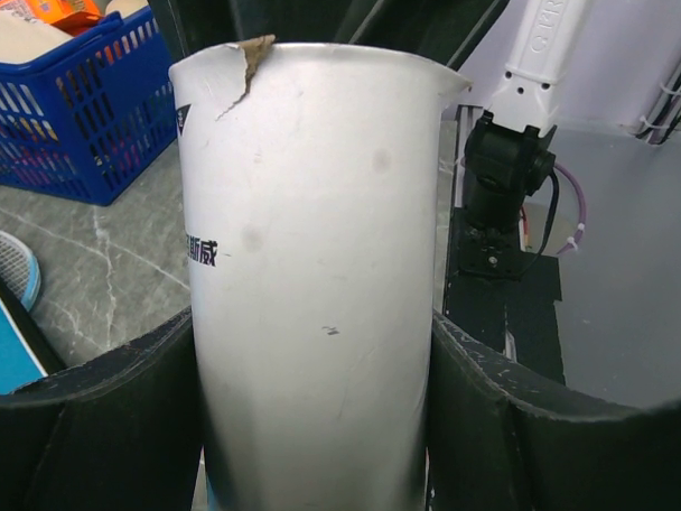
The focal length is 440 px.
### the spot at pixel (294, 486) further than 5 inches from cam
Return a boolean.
False

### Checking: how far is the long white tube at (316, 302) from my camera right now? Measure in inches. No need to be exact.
It's 3 inches away.

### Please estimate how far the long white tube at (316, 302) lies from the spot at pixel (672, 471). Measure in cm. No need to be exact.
6 centimeters or so.

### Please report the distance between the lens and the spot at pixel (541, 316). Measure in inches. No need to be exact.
Around 18 inches.

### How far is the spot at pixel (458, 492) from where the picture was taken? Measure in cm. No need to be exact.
About 9 centimeters from the camera.

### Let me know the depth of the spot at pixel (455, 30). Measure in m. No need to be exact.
It's about 0.10 meters away.

